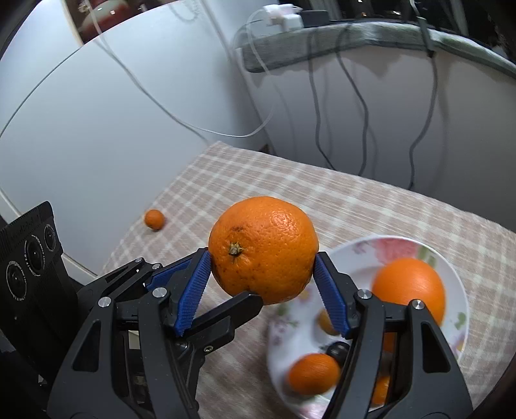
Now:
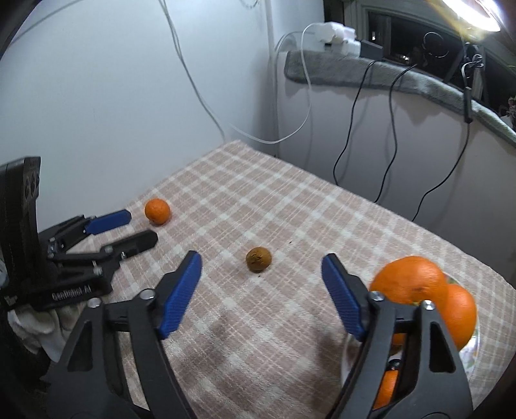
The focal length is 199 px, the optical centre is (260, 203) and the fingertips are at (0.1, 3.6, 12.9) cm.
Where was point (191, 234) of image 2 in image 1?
[177, 232]
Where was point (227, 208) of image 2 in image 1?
[205, 205]
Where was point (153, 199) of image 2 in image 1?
[149, 211]
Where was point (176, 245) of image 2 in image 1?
[167, 243]
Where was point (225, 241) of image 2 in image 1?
[202, 233]
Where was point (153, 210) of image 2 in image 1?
[149, 219]
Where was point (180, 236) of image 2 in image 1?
[171, 236]
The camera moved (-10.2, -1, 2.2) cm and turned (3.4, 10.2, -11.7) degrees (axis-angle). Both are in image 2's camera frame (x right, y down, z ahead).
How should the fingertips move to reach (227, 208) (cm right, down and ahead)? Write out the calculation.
Match in image 1: (205, 205)
Lens distortion: small
Without the rotation = (205, 205) rotated by (-3.4, -10.2, 11.7) degrees = (164, 202)
Disparity in x = 164 − 227 = -63 px
Pixels from centre = 164 − 260 = -96 px
Depth = (focal length × move right − pixels from centre × move ahead) / disparity = (199 × (-10.2) − (-96) × 2.2) / (-63) = (-2029.8 − (-211.2)) / (-63) = -1818.6 / (-63) = 28.9 cm
Right of the camera = (x − centre x) × depth / focal length = (227 − 260) × 28.9 / 199 = -4.8 cm
Down from the camera = (y − centre y) × depth / focal length = (208 − 203) × 28.9 / 199 = 0.7 cm
From the fingertips = (right, down, depth) − fingertips = (-4.8, 0.7, 28.9) − (0.1, 3.6, 12.9) = (-4.9, -2.9, 16.0) cm
Between the fingers? no
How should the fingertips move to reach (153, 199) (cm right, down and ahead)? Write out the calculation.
Match in image 1: (149, 211)
Lens distortion: too large to triangulate
Depth ≈ 26.0 cm
Right of the camera ≈ -15.5 cm
Down from the camera ≈ -0.5 cm
From the fingertips = (right, down, depth) − fingertips = (-15.5, -0.5, 26.0) − (0.1, 3.6, 12.9) = (-15.6, -4.1, 13.1) cm
Between the fingers? no
